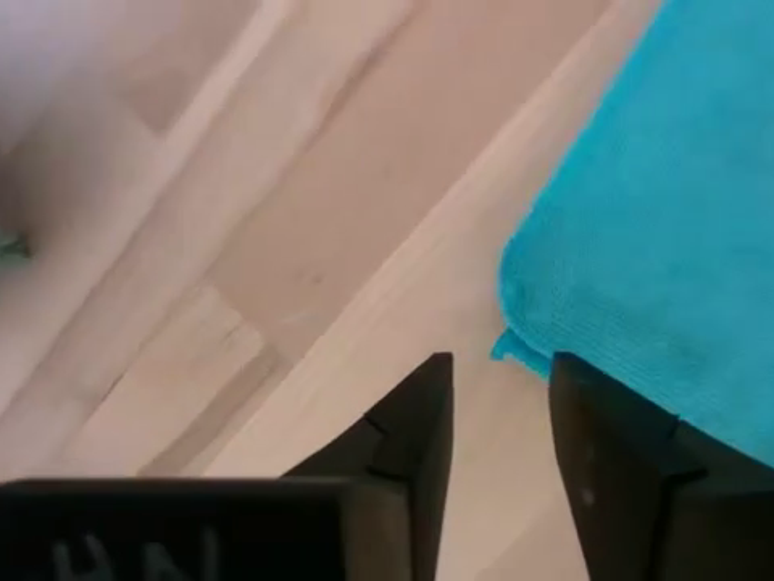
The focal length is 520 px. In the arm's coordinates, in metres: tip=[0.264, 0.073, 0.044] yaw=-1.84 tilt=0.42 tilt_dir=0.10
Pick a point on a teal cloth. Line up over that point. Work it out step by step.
Teal cloth: at (732, 259)
Spot straight below the gripper: (514, 362)
Gap right in the picture ≈ 0.066 m
Gap up in the picture ≈ 0.033 m
Picture right, in the arm's axes = (cos(yaw), sin(yaw)) = (cos(-1.84), sin(-1.84)) = (-0.266, -0.964)
Picture up, in the arm's axes = (-sin(yaw), cos(yaw)) = (0.964, -0.266)
Move = gap right · picture right + gap up · picture up = 0.066 · (-0.266, -0.964) + 0.033 · (0.964, -0.266) = (0.014, -0.072) m
Target = tip + move = (0.264, 0.073) + (0.014, -0.072) = (0.278, 0.001) m
Distance to move = √(0.014² + (-0.072)²) = 0.073 m
Lined up before moving (within 0.02 m)? 0.073 ≥ 0.02, so no
